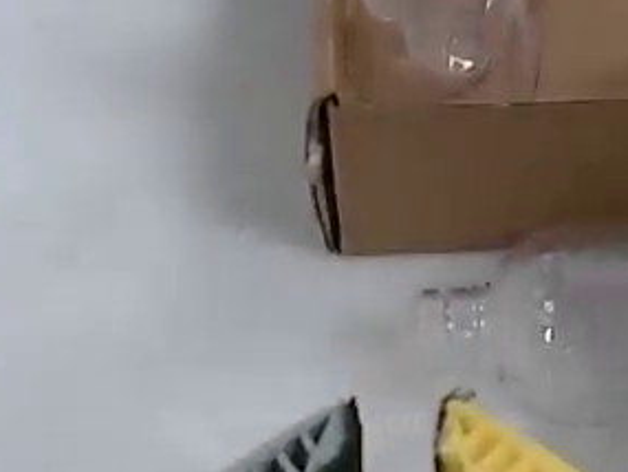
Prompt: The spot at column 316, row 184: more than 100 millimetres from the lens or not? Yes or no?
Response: Yes

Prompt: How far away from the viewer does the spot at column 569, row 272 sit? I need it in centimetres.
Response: 22.4 centimetres

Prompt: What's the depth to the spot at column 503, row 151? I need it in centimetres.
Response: 21.2 centimetres

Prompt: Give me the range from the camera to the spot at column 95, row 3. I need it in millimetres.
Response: 300 millimetres

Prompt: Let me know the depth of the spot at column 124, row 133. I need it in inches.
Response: 10.4 inches

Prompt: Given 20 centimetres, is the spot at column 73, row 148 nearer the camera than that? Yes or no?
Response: No

